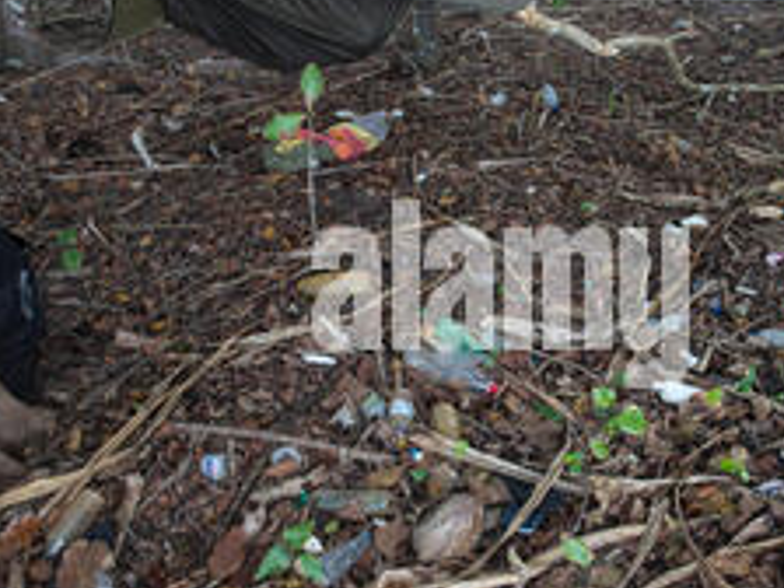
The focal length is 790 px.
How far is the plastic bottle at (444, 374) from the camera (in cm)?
170.1
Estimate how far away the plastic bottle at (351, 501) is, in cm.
141.5
